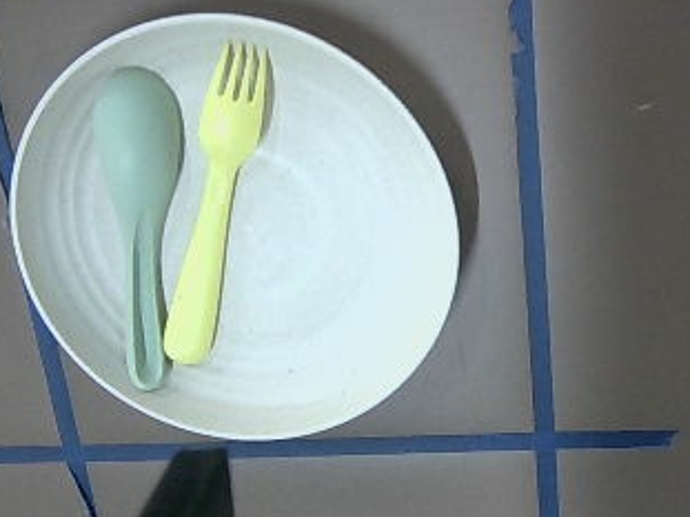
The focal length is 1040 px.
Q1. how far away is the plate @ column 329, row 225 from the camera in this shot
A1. ~472 millimeters.

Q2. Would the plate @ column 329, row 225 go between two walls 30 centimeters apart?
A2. Yes.

